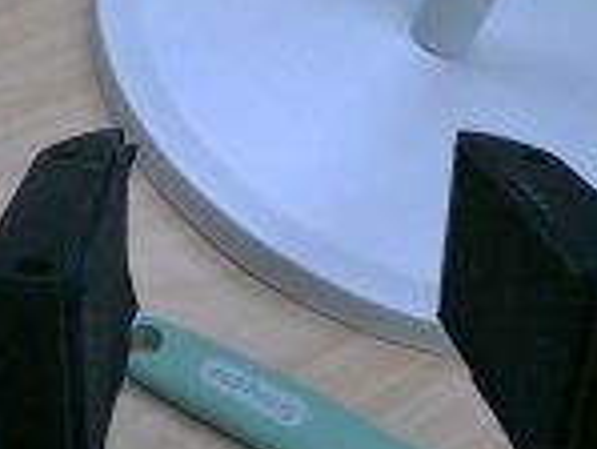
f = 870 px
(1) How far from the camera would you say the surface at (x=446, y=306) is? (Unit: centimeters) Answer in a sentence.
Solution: In camera coordinates, the surface at (x=446, y=306) has a depth of 12.0cm.
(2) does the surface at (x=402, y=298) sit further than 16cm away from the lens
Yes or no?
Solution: yes
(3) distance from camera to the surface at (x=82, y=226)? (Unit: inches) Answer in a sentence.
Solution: From where the picture was taken, the surface at (x=82, y=226) is about 3.4in away.
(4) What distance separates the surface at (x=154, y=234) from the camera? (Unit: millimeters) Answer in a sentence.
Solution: From the viewpoint of this photo, the surface at (x=154, y=234) is 214mm away.
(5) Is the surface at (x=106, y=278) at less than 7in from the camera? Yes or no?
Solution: yes
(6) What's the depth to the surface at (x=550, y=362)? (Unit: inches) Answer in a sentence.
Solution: The camera is separated from the surface at (x=550, y=362) by 3.4in.
